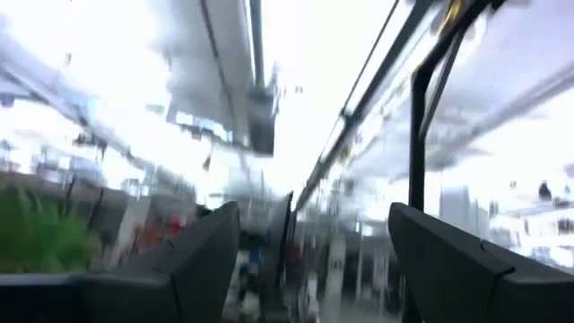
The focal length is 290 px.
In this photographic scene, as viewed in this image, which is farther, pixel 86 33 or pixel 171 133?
pixel 171 133

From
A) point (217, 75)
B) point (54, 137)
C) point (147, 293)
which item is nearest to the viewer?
point (147, 293)

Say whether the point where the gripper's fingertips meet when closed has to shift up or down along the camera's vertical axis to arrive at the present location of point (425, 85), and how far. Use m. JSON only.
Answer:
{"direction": "up", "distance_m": 0.279}

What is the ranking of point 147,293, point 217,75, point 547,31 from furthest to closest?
point 217,75 > point 547,31 > point 147,293

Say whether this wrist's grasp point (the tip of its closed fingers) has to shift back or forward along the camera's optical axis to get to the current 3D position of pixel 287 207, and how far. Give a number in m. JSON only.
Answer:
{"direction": "forward", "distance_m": 1.209}

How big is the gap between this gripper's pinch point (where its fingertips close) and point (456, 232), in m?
0.047

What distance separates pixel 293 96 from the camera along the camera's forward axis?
3.086m

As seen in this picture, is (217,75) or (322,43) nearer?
(322,43)

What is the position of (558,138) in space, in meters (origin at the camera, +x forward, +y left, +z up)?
(2.685, -2.510, 0.240)

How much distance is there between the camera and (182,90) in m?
3.416

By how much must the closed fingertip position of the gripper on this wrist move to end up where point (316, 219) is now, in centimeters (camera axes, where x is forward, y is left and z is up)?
(406.1, -37.0, -77.0)

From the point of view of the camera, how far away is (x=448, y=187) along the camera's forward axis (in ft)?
11.576

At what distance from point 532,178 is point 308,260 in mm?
2846

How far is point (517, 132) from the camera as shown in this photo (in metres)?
2.786

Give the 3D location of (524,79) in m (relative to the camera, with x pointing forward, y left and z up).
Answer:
(2.314, -1.890, 0.684)

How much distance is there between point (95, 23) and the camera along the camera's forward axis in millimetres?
2745

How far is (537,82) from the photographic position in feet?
7.534

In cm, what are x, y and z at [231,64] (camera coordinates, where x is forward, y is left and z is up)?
(292.3, 58.3, 101.0)

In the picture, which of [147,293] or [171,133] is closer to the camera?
[147,293]

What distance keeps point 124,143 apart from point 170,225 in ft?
4.693

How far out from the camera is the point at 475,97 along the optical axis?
8.639ft

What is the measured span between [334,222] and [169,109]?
8.823 feet

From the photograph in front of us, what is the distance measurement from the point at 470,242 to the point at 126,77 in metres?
3.957

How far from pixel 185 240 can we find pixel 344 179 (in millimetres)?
4141

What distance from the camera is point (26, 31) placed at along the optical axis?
2.949m

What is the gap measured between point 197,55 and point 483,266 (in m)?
3.198

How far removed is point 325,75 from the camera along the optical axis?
106.14 inches
